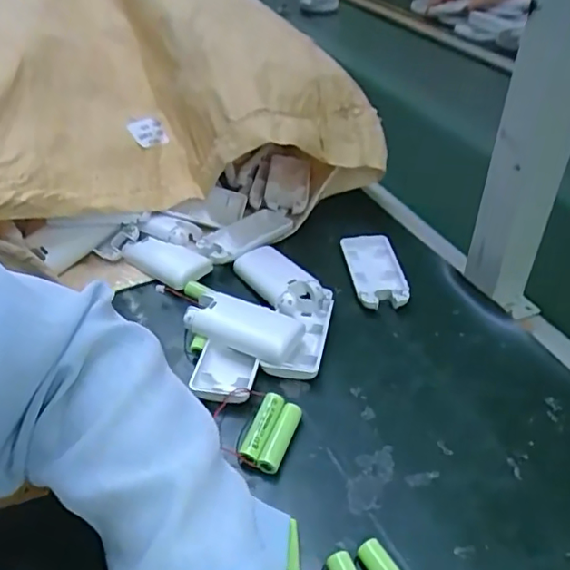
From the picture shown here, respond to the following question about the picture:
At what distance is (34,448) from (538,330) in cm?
37.7

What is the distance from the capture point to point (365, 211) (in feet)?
1.883

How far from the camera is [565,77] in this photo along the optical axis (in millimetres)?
341

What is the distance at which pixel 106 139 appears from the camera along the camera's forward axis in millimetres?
527

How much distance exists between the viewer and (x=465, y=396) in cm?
40.5

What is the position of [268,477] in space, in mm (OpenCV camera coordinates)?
(-11, 125, 359)

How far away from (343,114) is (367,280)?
0.540 ft

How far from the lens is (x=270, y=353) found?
413 mm

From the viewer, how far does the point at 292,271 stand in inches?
19.02

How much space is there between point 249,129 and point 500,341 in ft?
0.899

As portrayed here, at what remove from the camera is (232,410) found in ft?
1.316

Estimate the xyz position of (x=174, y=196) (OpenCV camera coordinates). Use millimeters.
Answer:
(-107, -86, 540)

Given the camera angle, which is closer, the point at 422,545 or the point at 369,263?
the point at 422,545

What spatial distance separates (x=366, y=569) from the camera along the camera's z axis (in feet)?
1.011

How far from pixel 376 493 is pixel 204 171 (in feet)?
1.104

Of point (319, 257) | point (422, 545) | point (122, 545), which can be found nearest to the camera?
point (122, 545)

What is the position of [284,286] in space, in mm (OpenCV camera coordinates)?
(0, 1, 468)

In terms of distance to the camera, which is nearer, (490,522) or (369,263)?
(490,522)

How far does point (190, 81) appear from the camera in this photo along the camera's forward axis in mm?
508

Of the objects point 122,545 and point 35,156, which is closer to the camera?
point 122,545

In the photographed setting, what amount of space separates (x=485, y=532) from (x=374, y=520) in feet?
0.213

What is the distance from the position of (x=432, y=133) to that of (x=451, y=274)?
218 mm

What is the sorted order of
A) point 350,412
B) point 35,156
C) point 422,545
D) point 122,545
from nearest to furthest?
point 122,545 → point 422,545 → point 350,412 → point 35,156
